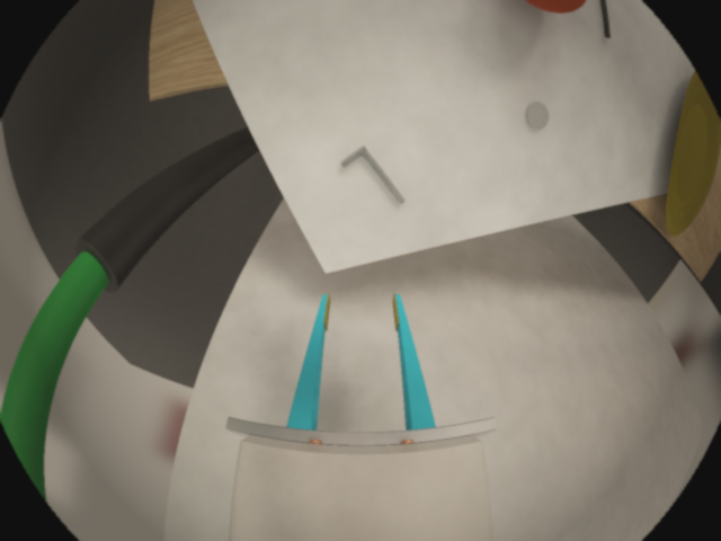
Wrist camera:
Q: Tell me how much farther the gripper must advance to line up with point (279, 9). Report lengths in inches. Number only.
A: 2.1
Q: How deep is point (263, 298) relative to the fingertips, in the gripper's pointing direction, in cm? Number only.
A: 13.0
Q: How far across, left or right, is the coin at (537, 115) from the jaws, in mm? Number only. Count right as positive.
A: +113
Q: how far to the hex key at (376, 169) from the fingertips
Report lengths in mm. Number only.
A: 77
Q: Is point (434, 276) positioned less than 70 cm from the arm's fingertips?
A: Yes
